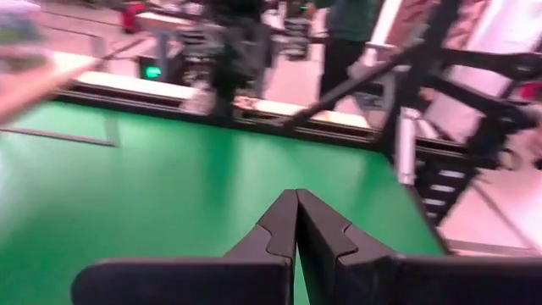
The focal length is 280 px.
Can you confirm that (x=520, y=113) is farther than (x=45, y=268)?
Yes

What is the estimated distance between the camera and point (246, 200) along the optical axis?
0.408 metres

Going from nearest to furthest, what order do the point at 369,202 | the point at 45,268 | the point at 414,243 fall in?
the point at 45,268
the point at 414,243
the point at 369,202

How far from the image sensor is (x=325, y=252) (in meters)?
0.065

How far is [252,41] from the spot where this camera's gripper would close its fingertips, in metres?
0.300

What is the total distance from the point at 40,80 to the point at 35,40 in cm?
5.3

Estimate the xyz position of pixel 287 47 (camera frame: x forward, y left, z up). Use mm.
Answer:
(391, -20, 155)

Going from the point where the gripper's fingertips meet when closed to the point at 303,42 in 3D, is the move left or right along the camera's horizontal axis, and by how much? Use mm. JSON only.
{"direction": "right", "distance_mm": 33}

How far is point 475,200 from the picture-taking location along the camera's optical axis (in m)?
1.917

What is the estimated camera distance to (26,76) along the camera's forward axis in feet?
0.984

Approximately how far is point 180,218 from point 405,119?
47.0cm

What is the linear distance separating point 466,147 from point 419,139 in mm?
127

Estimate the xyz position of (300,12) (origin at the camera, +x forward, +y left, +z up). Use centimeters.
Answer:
(37.1, -3.7, 19.5)

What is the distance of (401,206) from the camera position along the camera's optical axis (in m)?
0.465

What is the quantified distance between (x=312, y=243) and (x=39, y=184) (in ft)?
1.438

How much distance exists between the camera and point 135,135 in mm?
502

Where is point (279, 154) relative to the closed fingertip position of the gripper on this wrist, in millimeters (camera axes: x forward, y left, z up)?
(423, -1, 21)

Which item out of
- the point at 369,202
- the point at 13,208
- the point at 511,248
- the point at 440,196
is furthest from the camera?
the point at 511,248

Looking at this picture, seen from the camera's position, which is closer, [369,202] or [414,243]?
[414,243]

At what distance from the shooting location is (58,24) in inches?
124.81

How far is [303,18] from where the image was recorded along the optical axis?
1.224ft

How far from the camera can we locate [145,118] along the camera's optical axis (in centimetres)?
56.0

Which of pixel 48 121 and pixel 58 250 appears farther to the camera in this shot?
pixel 48 121

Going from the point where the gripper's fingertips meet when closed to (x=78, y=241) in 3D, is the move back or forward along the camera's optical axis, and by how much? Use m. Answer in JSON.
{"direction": "forward", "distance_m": 0.199}

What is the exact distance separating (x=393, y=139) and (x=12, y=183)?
66.0 cm

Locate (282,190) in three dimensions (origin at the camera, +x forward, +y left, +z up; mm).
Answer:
(444, -15, -56)

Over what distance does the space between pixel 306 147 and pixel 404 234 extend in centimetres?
24.7
